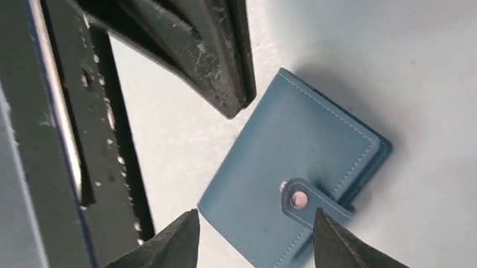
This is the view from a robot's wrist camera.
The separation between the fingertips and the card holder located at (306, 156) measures 3 in.
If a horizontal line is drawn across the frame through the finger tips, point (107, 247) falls below it.
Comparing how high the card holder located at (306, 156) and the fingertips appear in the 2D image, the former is higher.
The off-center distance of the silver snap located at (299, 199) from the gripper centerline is 1 in right.
